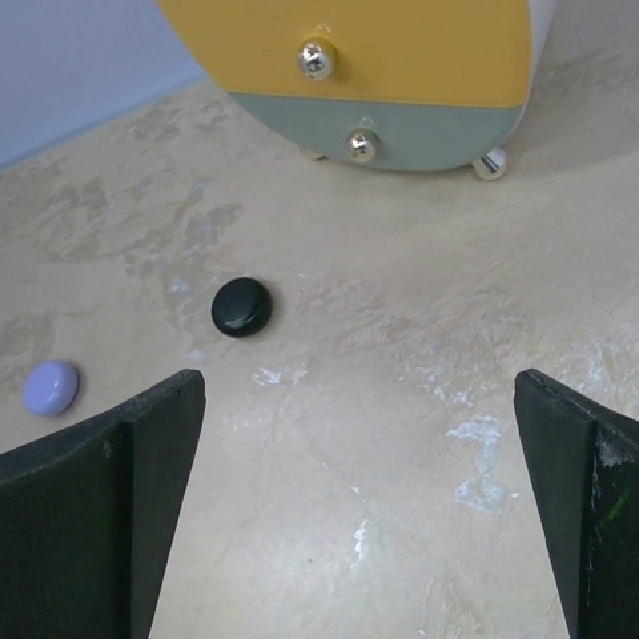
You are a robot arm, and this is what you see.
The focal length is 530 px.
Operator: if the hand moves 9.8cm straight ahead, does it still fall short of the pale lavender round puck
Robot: Yes
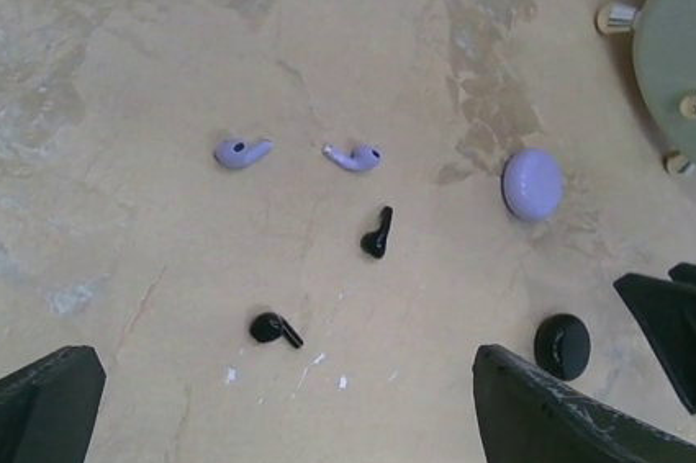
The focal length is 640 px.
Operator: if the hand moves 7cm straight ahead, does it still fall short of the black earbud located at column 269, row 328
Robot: Yes
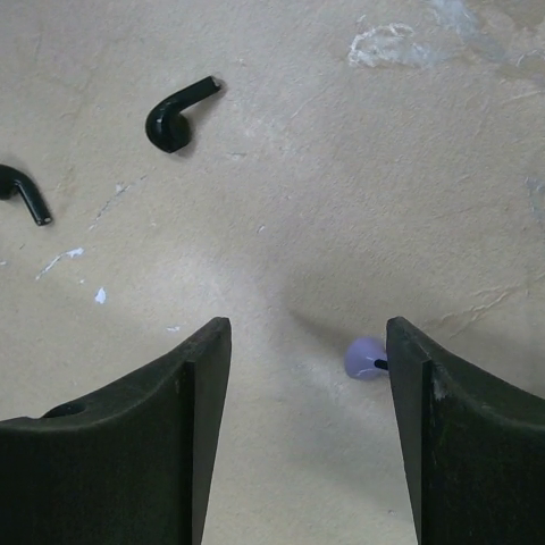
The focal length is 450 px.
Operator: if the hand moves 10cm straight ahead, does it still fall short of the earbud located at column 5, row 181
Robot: No
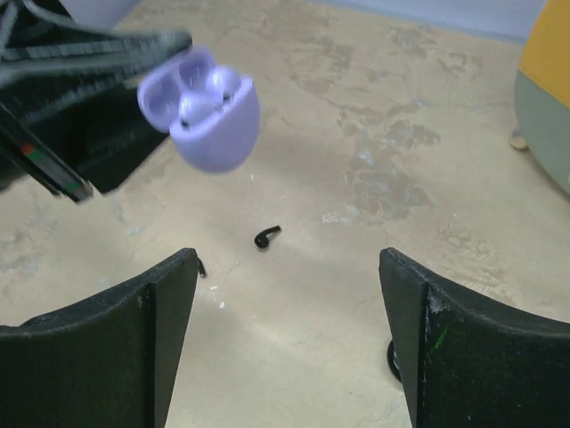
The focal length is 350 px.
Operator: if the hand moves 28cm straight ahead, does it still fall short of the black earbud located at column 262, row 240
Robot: No
